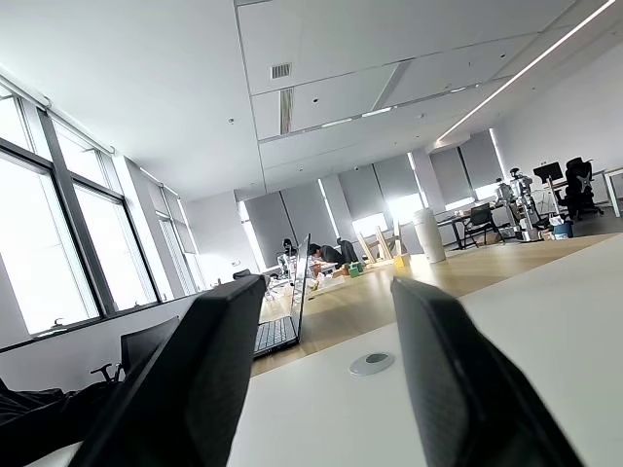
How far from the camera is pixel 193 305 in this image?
6.9cm

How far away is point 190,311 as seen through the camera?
0.222 ft

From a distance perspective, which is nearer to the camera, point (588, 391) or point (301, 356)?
point (588, 391)

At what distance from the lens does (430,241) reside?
3.242 feet

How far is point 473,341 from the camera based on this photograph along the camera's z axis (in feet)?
0.20

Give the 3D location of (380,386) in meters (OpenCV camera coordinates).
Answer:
(0.061, 0.132, 0.295)

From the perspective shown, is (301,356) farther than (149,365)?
Yes

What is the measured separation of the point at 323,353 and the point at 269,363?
0.13 meters

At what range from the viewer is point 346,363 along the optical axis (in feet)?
1.22

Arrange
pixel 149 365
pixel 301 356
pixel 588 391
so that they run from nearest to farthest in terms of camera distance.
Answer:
pixel 149 365
pixel 588 391
pixel 301 356

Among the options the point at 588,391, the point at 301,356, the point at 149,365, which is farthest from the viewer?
the point at 301,356

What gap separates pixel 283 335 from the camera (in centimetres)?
62.5

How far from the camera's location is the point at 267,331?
695 millimetres

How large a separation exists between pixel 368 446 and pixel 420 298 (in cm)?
19.5

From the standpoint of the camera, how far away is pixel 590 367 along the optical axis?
0.23 meters

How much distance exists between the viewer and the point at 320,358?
413 millimetres

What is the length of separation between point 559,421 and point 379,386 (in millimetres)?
146

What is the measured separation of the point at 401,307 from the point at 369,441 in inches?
7.29

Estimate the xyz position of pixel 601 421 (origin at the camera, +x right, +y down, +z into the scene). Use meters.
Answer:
(0.172, 0.102, 0.175)

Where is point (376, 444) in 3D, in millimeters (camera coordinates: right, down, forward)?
(42, 139, 217)

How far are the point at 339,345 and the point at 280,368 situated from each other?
91mm

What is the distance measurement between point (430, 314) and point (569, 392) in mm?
224
